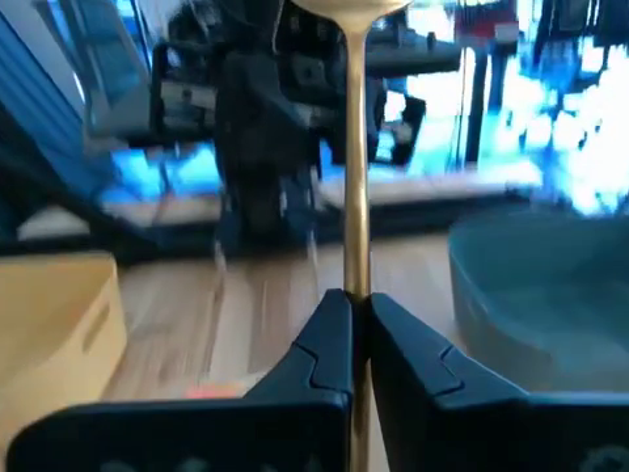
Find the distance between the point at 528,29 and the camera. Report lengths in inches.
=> 77.9 in.
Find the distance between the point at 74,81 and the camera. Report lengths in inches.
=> 110.4 in.
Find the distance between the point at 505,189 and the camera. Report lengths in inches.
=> 22.3 in.
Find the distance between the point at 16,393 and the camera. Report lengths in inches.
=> 10.9 in.
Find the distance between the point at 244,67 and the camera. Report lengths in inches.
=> 9.5 in.
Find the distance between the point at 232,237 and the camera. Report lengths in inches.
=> 19.8 in.
